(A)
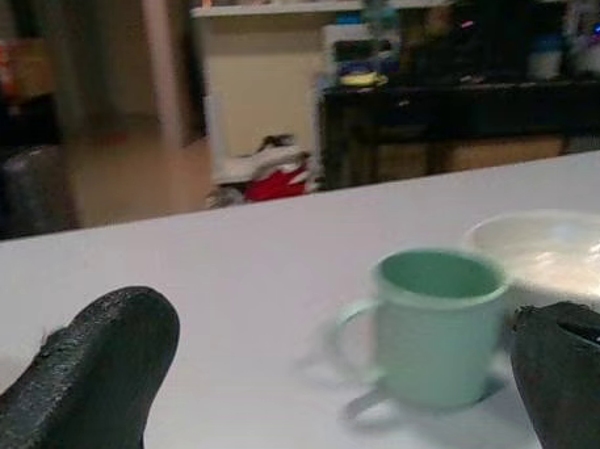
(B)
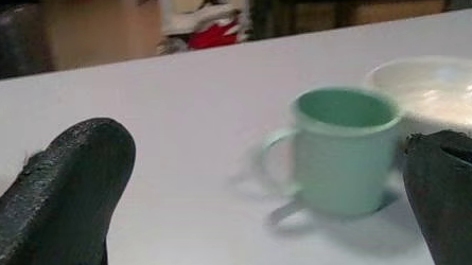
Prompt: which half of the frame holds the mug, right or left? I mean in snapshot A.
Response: right

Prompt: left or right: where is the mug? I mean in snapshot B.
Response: right

